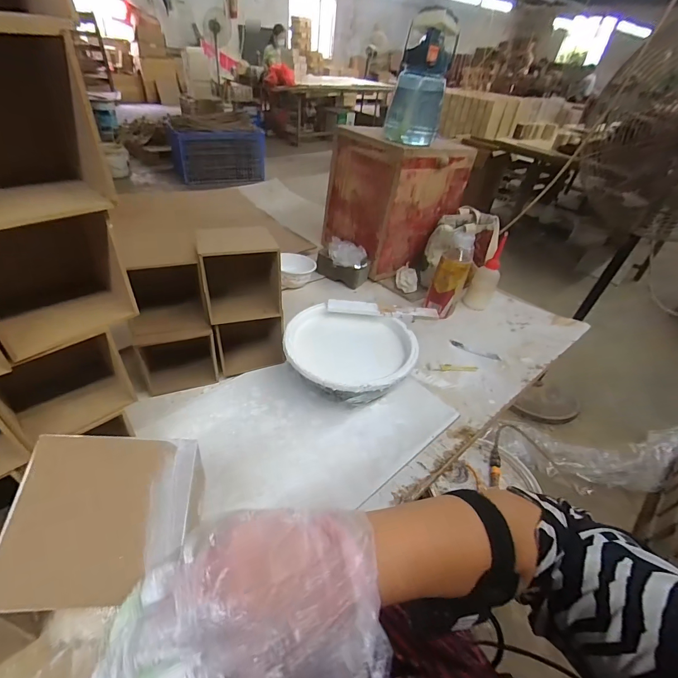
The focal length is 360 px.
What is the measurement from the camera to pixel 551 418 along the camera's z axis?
4.976ft

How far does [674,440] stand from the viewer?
1389 millimetres

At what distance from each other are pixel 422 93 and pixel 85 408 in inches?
33.81

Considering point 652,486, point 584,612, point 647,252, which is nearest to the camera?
point 584,612

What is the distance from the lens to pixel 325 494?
0.466 metres

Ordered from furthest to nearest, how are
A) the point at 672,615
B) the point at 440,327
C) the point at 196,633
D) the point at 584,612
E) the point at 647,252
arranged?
the point at 647,252 → the point at 440,327 → the point at 584,612 → the point at 672,615 → the point at 196,633

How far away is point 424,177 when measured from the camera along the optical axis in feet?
2.809

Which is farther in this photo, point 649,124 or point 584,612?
point 649,124

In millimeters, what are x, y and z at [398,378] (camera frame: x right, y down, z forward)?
(88, 61, 551)

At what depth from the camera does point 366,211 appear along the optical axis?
909 mm

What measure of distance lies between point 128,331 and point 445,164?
2.449 ft

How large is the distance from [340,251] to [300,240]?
193 mm

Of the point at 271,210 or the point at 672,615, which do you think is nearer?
the point at 672,615

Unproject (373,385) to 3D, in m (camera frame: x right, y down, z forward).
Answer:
(0.049, 0.070, 0.528)

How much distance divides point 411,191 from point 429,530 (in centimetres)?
77.3

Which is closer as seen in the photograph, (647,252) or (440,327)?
(440,327)

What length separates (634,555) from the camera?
0.812ft

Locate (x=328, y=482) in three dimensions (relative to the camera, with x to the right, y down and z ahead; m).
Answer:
(-0.015, 0.197, 0.481)

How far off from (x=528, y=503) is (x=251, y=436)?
0.363 meters

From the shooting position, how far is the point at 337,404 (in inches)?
23.28

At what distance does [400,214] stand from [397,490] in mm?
633

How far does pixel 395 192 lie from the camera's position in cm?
82.9

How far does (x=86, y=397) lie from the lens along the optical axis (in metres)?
0.410
